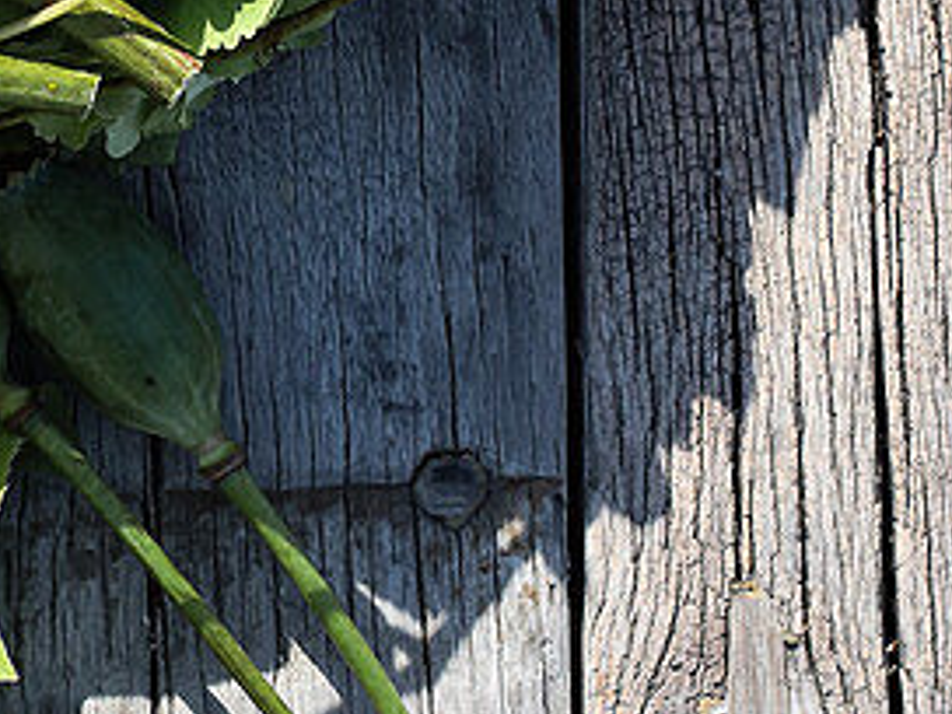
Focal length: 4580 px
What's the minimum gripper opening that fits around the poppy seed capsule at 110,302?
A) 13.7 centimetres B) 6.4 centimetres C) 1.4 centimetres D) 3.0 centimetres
D) 3.0 centimetres
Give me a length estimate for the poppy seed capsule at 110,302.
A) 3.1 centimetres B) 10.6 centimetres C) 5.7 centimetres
C) 5.7 centimetres
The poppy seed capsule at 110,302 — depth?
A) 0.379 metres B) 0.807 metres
B) 0.807 metres
